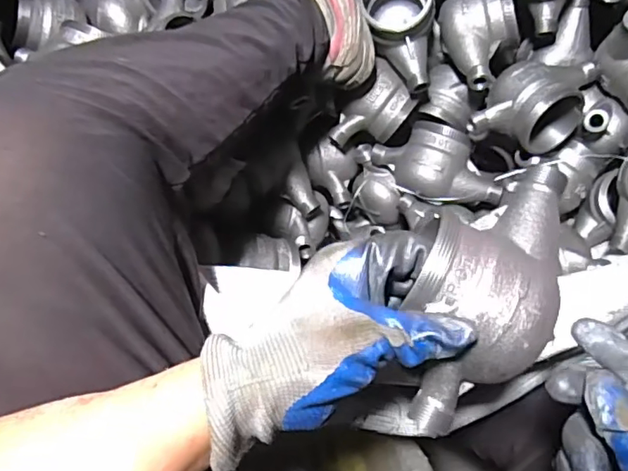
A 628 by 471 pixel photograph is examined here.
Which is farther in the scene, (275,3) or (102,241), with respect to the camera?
(275,3)

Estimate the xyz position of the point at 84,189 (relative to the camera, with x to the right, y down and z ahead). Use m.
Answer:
(-0.116, -0.023, 0.286)

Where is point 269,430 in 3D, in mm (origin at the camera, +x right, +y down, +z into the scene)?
(-22, 95, 268)

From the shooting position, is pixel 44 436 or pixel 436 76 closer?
pixel 44 436

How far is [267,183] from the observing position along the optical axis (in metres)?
0.62

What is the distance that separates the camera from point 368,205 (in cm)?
71.5

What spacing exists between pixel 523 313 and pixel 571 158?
17.47 inches

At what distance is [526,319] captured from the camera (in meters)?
0.27

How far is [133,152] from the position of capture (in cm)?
31.9

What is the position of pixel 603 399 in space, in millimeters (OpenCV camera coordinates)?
(146, 83, 271)

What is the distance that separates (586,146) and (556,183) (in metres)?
0.38

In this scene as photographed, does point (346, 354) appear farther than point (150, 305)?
No

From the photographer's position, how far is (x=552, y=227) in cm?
30.2

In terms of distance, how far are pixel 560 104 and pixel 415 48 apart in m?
0.17

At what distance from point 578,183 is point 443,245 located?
45.0cm

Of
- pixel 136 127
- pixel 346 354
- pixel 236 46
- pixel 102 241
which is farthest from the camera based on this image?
pixel 236 46

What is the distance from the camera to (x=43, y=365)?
0.903 feet

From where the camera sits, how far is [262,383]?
0.26m

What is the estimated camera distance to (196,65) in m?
0.39

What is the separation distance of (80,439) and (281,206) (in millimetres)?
419

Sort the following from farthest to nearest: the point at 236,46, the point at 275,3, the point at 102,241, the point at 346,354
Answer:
the point at 275,3 → the point at 236,46 → the point at 102,241 → the point at 346,354

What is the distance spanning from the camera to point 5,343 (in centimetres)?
26.7

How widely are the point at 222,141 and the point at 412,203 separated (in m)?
0.30
